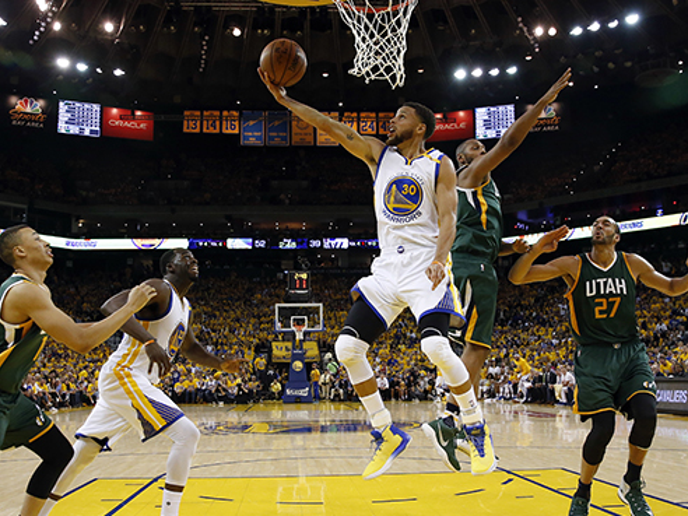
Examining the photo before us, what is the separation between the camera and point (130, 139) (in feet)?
107

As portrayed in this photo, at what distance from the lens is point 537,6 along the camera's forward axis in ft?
76.3

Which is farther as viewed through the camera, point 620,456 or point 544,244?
point 620,456

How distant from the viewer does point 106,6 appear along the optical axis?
2235 centimetres

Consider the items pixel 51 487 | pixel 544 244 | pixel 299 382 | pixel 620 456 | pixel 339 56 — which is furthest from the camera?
pixel 339 56

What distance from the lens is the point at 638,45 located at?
2697 centimetres

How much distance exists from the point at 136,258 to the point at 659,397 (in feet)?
94.9

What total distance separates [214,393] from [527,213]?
22.6 metres

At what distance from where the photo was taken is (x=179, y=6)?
22.5m

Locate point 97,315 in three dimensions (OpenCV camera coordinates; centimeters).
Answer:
(-1262, 293, 3027)

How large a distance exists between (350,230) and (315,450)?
29.6 metres

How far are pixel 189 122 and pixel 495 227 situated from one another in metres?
29.6

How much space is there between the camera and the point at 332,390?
23821 mm

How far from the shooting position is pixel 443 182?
4182mm

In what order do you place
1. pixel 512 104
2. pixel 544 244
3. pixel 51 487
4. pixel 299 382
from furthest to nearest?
1. pixel 512 104
2. pixel 299 382
3. pixel 544 244
4. pixel 51 487

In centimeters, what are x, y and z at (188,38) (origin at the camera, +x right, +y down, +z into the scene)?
(-660, -928, 2527)

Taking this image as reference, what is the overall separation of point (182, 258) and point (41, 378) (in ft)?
52.2

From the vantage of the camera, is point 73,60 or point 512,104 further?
point 512,104

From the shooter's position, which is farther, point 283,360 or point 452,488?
point 283,360

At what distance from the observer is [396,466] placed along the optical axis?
730cm

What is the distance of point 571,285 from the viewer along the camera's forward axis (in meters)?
4.99

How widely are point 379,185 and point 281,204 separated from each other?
31.3 metres

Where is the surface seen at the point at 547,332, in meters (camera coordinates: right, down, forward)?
(8.97, 3.28, 27.62)
